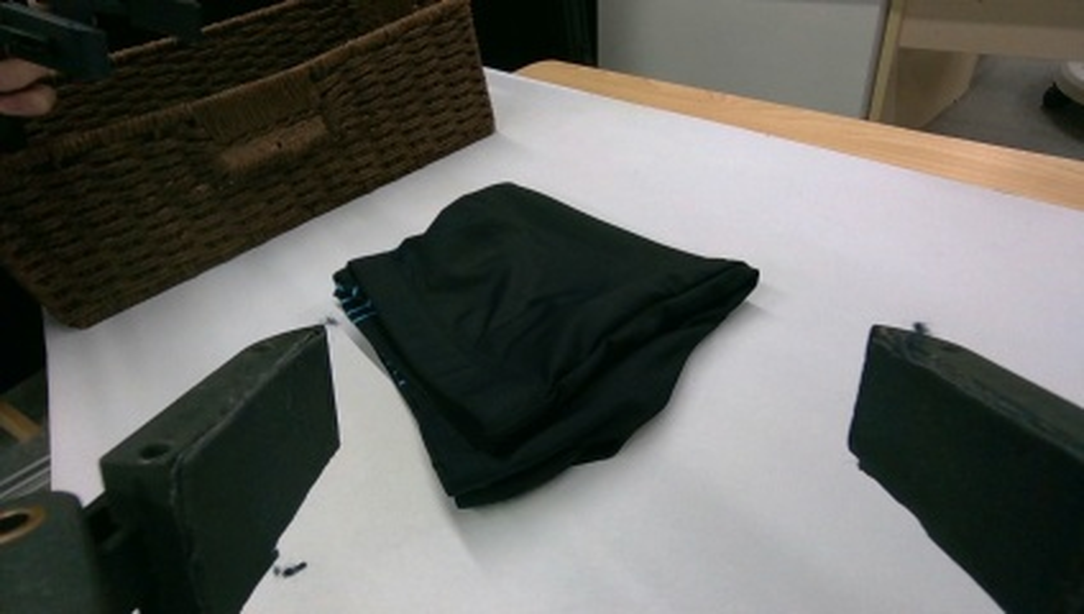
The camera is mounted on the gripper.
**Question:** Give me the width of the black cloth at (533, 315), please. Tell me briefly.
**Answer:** The black cloth at (533, 315) measures 16.7 cm across.

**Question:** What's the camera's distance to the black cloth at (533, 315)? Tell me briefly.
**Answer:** The black cloth at (533, 315) is at a depth of 27.7 cm.

